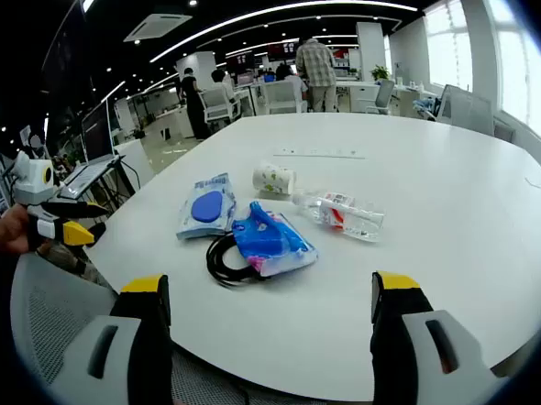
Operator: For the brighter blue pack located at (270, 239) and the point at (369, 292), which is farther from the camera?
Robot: The brighter blue pack located at (270, 239), by depth.
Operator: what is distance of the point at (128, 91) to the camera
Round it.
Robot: Around 414 centimeters.
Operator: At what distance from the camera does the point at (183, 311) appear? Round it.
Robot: The camera is 23 centimeters from the point at (183, 311).
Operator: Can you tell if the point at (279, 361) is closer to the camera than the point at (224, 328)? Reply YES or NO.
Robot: YES.
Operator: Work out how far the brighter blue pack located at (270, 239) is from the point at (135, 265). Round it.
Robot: My estimate is 29 centimeters.
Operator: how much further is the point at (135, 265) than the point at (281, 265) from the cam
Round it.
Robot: 7 centimeters farther.
